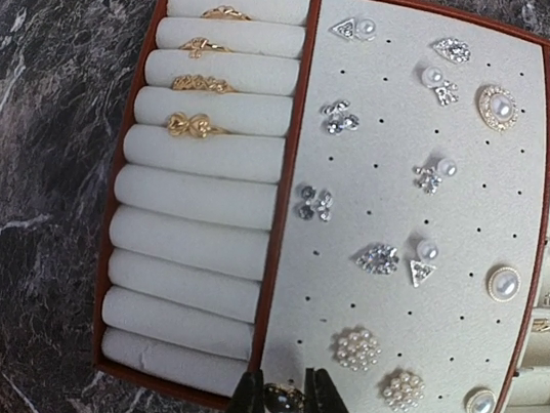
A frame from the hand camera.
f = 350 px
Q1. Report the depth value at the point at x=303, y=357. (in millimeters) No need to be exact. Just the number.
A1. 104

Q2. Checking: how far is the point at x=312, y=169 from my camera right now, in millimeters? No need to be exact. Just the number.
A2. 106

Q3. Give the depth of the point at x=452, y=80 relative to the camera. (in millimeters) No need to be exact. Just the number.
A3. 101

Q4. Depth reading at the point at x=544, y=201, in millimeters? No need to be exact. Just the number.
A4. 96

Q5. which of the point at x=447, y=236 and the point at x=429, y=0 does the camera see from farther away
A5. point at x=429, y=0

